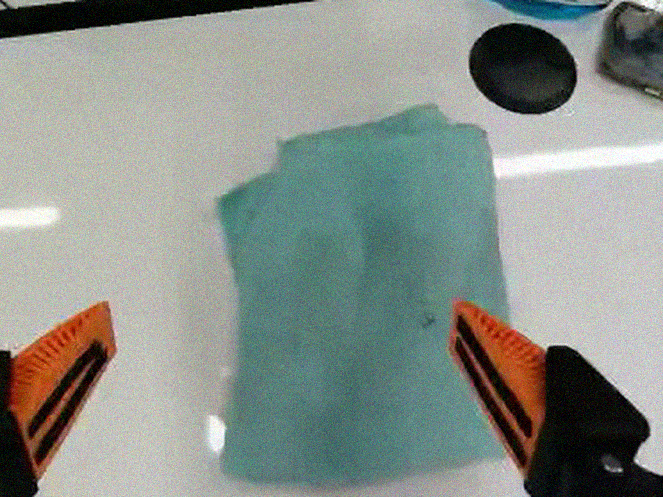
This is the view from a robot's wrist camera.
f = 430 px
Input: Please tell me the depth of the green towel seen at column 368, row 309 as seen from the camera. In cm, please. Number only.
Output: 29.0
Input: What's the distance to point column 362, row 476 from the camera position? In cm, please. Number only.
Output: 27.1
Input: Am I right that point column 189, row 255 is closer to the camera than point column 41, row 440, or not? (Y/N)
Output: N
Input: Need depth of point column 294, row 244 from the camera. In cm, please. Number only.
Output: 30.3
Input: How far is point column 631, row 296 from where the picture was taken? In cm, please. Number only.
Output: 34.2
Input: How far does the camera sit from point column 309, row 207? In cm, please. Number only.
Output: 30.8
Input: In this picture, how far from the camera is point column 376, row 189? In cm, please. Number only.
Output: 31.5
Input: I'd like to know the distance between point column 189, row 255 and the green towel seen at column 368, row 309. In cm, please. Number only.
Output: 13.5
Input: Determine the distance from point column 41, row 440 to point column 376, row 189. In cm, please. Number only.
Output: 24.9
